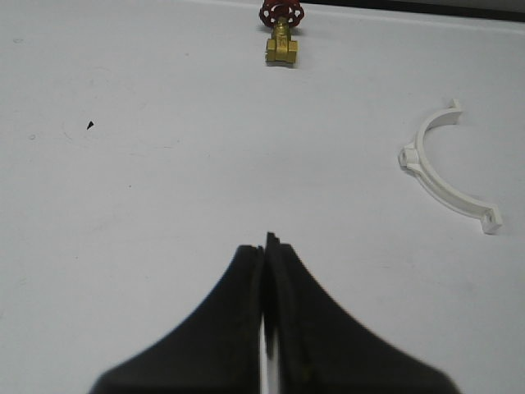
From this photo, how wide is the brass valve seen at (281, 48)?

3 centimeters

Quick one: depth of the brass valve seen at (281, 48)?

45 centimeters

